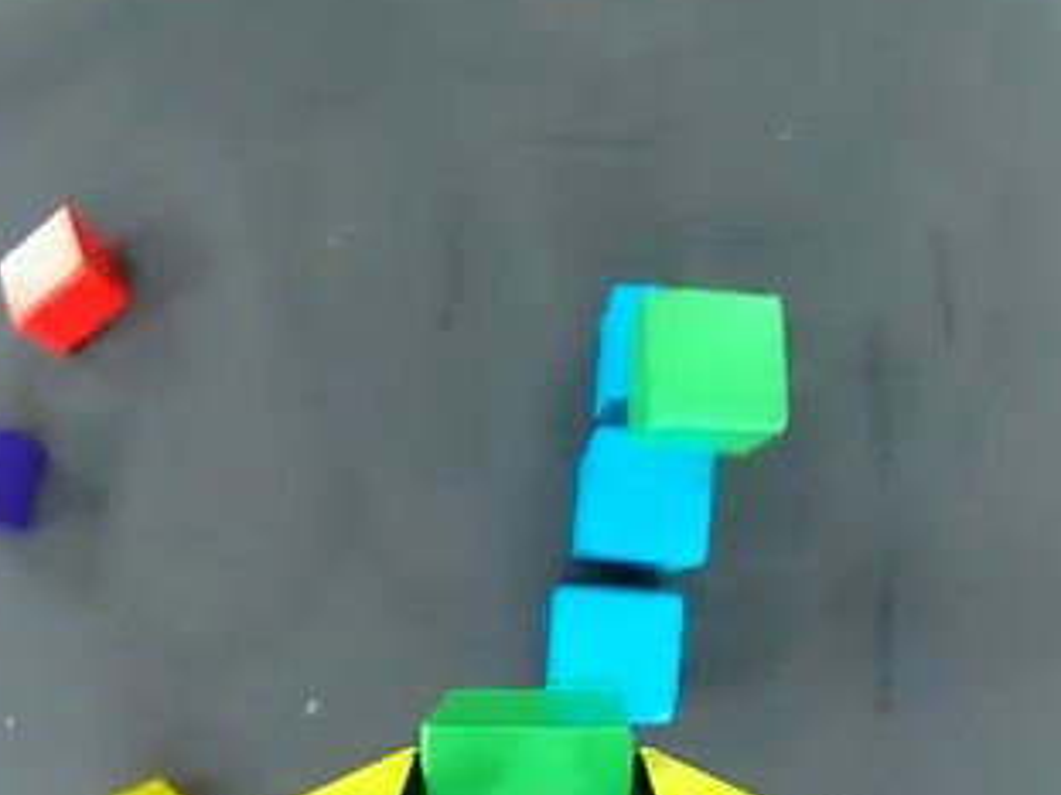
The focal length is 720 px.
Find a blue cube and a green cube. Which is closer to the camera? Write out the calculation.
Blue cube: at (643, 513), depth ≈ 16.8 cm
Green cube: at (711, 353), depth ≈ 14.4 cm
Comparison: 14.4 < 16.8
Closer: green cube
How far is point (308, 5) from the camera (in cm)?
22.0
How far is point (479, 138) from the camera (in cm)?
21.2
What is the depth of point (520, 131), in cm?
21.3
